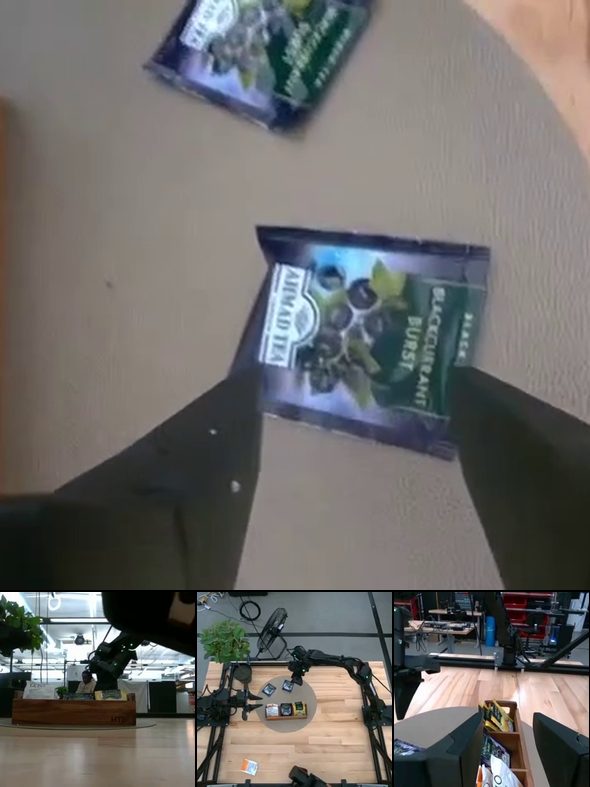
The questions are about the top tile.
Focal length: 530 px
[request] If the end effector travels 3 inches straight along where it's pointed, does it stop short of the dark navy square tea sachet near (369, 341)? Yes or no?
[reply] No
